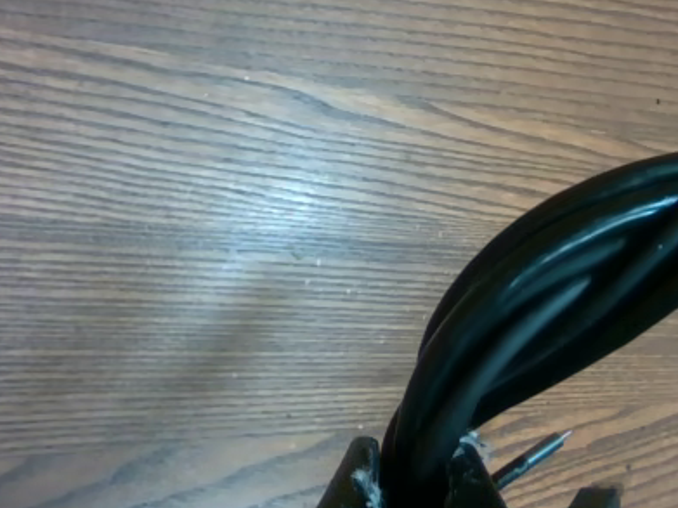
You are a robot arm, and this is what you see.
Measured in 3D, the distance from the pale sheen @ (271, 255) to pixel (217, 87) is 7.6 centimetres.
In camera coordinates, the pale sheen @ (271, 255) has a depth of 26.0 centimetres.
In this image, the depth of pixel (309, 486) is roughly 25.8 centimetres.
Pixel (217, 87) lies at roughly 25.8 centimetres from the camera.
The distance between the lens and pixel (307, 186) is 26.6 centimetres.
